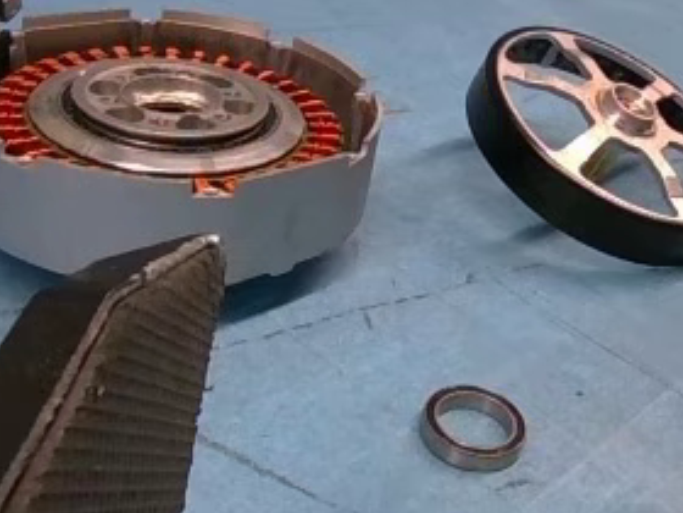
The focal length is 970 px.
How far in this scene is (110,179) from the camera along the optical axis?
18.4 centimetres

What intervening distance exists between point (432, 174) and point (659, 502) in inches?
4.82

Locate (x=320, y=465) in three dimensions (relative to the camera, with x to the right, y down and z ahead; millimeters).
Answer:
(-3, 36, 172)

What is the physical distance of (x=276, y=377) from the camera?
0.190 metres

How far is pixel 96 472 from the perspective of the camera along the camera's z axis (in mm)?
75

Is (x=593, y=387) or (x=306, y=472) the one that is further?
(x=593, y=387)

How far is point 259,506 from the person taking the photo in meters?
0.162

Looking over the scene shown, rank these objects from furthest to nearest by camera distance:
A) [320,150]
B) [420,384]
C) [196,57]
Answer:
[196,57] → [320,150] → [420,384]

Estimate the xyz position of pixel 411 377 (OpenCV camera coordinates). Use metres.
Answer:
(0.014, 0.024, 0.194)

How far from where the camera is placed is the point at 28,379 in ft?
0.244

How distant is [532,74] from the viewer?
0.859 feet

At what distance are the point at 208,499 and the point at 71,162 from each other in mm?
75

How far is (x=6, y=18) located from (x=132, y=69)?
3.0 centimetres

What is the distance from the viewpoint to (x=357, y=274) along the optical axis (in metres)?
0.222

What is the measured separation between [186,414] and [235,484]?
0.072 meters

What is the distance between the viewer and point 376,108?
0.222 meters

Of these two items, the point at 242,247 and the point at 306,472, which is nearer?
the point at 306,472

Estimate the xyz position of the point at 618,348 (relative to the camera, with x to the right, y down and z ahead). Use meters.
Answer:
(0.062, 0.021, 0.210)

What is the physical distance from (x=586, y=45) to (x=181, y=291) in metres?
0.210

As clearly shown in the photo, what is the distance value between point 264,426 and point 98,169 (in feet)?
0.205

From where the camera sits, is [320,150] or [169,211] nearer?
[169,211]

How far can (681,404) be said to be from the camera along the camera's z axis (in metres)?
0.197

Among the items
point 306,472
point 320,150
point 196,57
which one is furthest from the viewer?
point 196,57
